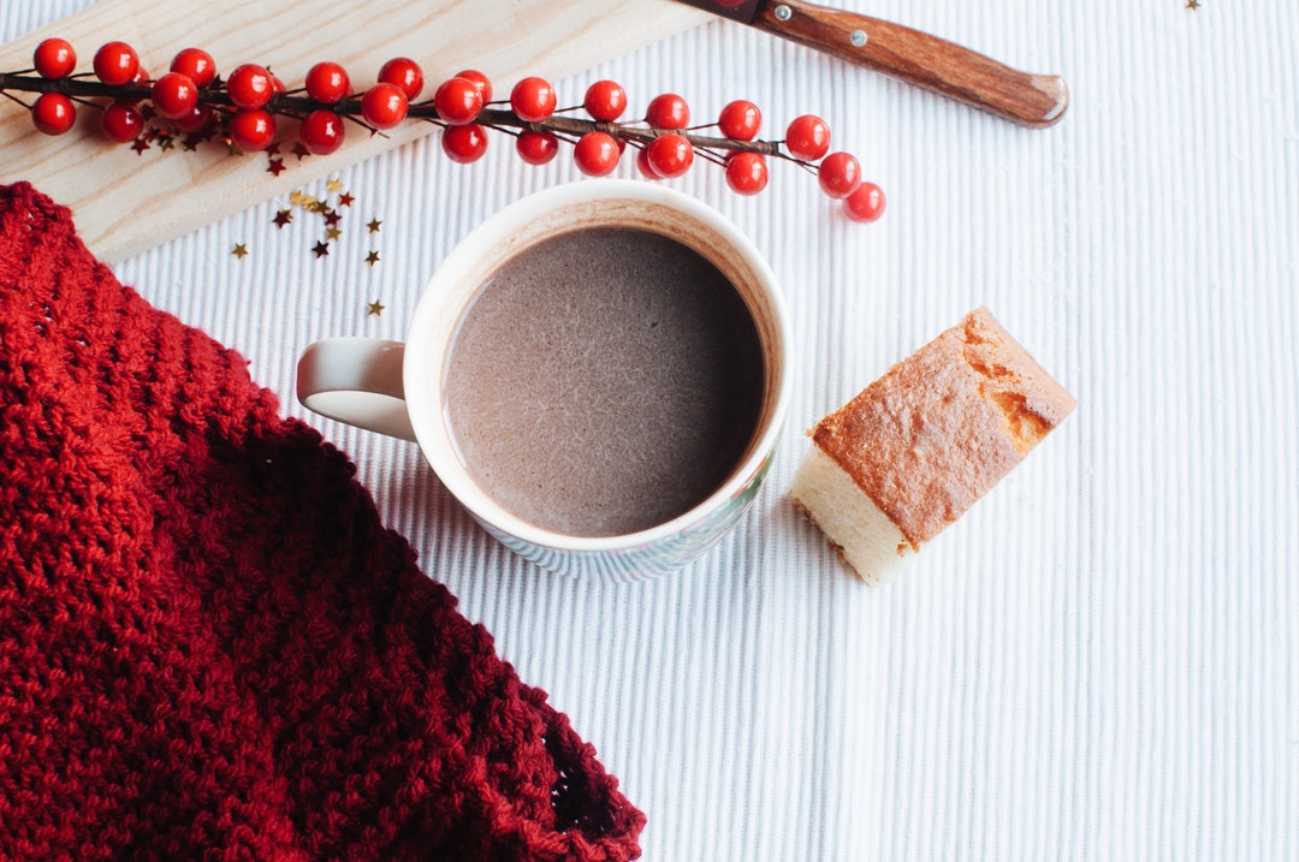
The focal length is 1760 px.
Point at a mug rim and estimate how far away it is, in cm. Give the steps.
Pixel: (438, 346)
Edges: (403, 374), (789, 339)
Apparent size = √((789 − 403)² + (374 − 339)²) = 388 px
Real size ≈ 8.8 cm
Distance from the camera = focal length × real size / apparent size = 1760 × 8.8 / 388 = 39.9 cm
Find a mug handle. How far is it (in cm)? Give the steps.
Pixel: (356, 384)
Edges: (303, 355), (409, 412)
Apparent size = √((409 − 303)² + (412 − 355)²) = 120 px
Real size ≈ 2.8 cm
Distance from the camera = focal length × real size / apparent size = 1760 × 2.8 / 120 = 41.1 cm
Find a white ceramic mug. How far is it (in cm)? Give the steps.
Pixel: (431, 339)
Edges: (297, 378), (789, 362)
Apparent size = √((789 − 297)² + (378 − 362)²) = 492 px
Real size ≈ 11.2 cm
Distance from the camera = focal length × real size / apparent size = 1760 × 11.2 / 492 = 40.1 cm
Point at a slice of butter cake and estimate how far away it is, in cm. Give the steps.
Pixel: (925, 443)
Edges: (824, 531), (1032, 357)
Apparent size = √((1032 − 824)² + (531 − 357)²) = 271 px
Real size ≈ 6.6 cm
Distance from the camera = focal length × real size / apparent size = 1760 × 6.6 / 271 = 42.9 cm
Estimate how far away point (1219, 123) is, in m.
0.477
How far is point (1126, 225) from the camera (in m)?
0.473
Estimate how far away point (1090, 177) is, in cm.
47.5
